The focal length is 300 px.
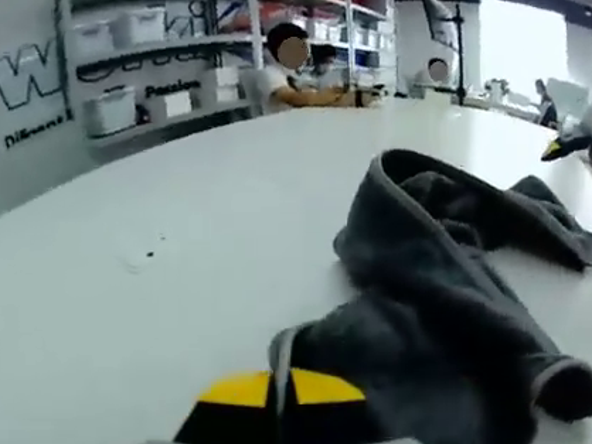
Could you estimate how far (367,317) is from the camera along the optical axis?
19.2 centimetres

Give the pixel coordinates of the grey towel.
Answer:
(458,306)

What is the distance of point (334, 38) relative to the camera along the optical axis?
3083 mm

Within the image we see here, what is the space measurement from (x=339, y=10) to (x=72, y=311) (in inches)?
165.47

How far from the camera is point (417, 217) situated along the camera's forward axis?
0.21 m

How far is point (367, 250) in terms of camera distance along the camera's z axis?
9.31 inches

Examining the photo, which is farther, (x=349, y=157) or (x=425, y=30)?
(x=425, y=30)

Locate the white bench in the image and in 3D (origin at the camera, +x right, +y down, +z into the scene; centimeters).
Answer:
[75, 306], at (-23.8, 8.8, 24.8)

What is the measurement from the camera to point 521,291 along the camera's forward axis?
0.758 ft

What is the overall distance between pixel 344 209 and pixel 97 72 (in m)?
2.39

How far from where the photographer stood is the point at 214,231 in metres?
0.37

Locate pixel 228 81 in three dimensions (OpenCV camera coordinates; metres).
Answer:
(-0.556, -1.180, 2.251)

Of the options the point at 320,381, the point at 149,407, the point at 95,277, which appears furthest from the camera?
the point at 95,277

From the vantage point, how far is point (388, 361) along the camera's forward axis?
163mm

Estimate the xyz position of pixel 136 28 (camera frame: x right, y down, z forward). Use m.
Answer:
(-1.015, -1.258, 1.416)

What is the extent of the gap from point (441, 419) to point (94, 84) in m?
2.61

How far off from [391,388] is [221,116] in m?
2.77

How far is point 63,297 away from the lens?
0.26 meters

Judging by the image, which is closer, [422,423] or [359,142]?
[422,423]
